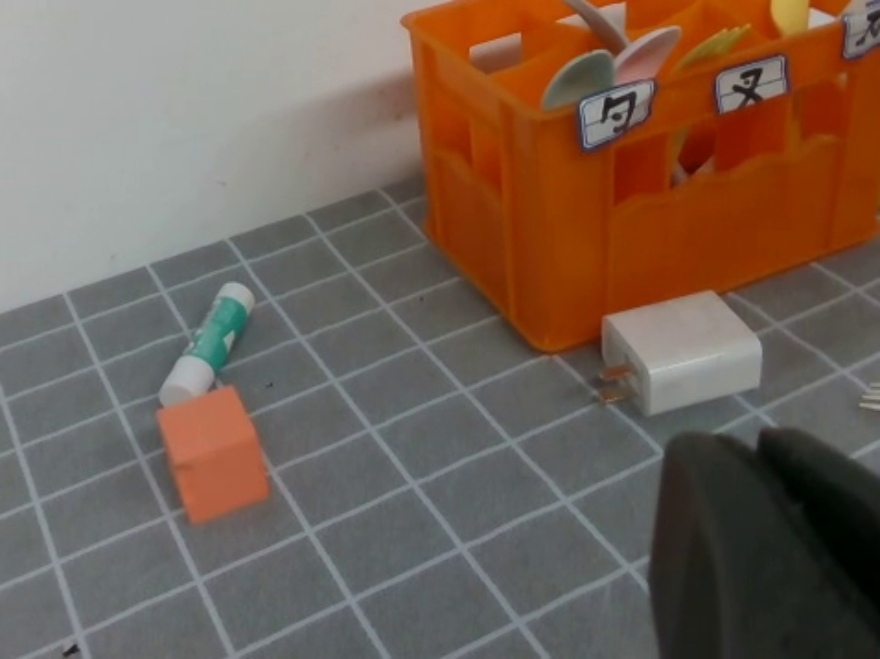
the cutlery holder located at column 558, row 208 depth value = 19 in
